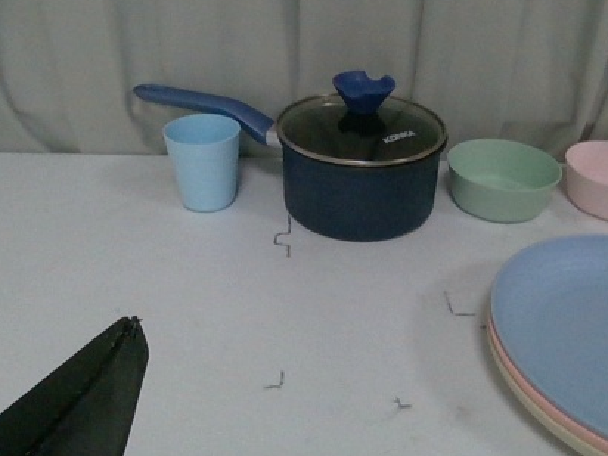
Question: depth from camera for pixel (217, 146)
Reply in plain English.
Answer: Its depth is about 57 centimetres.

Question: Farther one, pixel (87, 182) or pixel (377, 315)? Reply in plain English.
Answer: Pixel (87, 182) is further.

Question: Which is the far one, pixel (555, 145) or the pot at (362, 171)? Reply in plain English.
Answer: Pixel (555, 145), it's more distant.

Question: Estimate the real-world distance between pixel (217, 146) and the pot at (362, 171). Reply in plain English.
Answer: Close to 15 centimetres.

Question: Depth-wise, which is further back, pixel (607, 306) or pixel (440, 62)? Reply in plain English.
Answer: Pixel (440, 62) is farther.

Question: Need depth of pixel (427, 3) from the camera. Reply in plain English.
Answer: That's 58 centimetres.

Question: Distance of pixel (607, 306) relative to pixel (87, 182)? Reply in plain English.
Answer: Best guess: 54 centimetres.

